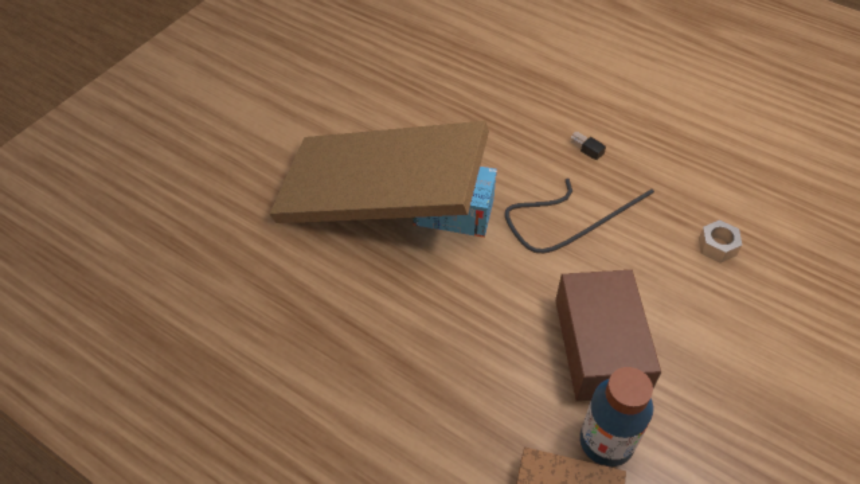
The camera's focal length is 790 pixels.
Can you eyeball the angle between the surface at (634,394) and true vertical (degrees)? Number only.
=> 90
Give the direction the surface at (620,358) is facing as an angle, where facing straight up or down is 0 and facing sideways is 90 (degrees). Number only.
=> 0
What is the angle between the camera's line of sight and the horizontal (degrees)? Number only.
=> 52
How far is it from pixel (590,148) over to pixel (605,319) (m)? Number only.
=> 0.22
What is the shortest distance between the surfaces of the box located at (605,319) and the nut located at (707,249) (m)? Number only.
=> 0.09
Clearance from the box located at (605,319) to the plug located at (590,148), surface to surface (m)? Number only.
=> 0.16
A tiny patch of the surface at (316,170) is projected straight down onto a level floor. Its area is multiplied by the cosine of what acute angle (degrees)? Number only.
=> 19
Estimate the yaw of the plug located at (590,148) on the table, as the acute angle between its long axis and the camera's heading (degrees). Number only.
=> 47
